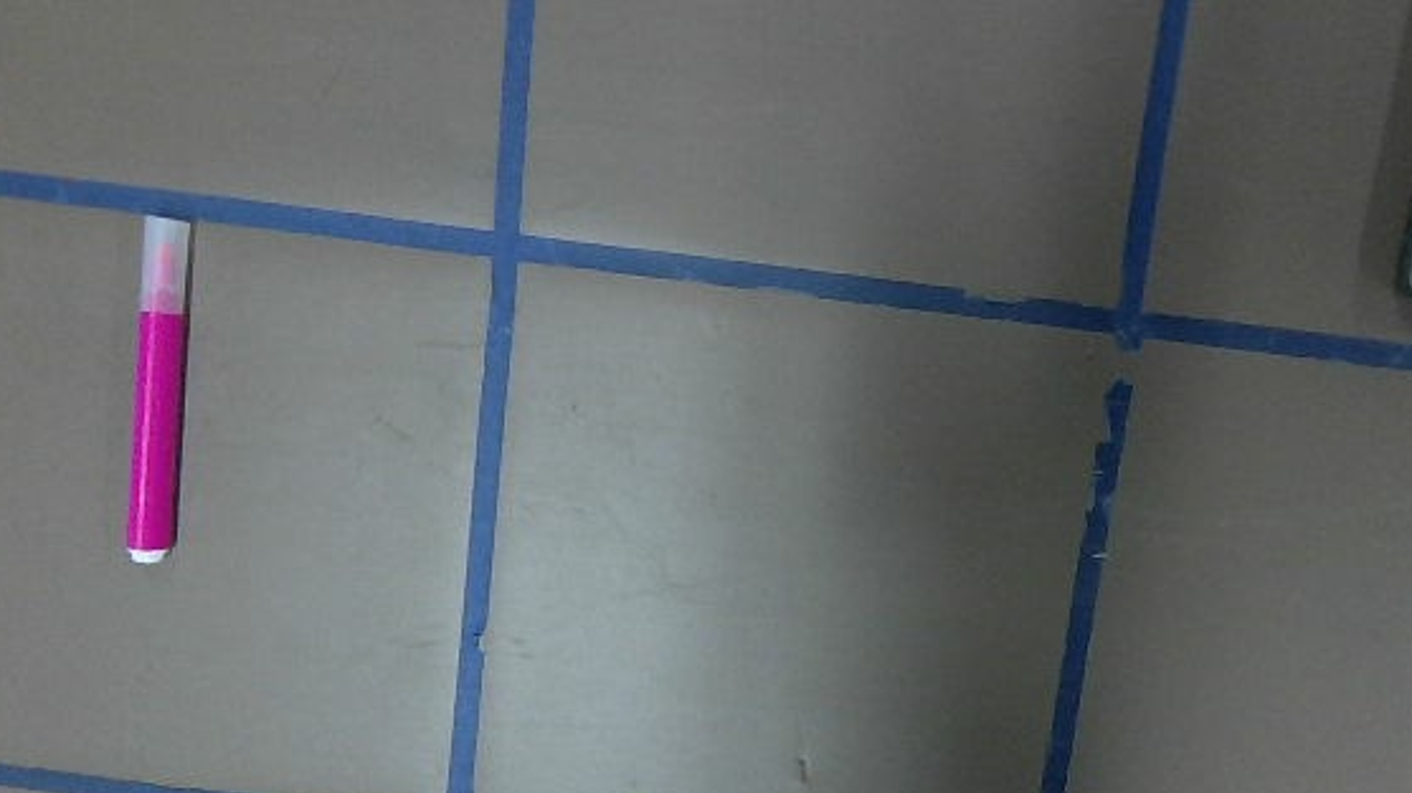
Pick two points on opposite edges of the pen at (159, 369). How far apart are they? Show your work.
True size ≈ 13.3 cm
Edge pixels: (148, 561), (169, 218)
Size in the image = √((169 − 148)² + (561 − 218)²) = 344 px
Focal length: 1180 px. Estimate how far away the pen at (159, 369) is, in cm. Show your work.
Depth = focal length × true size / size in the image = 1180 × 13.3 / 344 = 45.6 cm
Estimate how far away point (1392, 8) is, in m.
0.434
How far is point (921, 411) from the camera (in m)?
0.460
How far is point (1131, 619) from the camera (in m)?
0.473
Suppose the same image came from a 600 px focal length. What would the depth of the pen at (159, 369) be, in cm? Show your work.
Depth = focal length × true size / size in the image = 600 × 13.3 / 344 = 23.2 cm
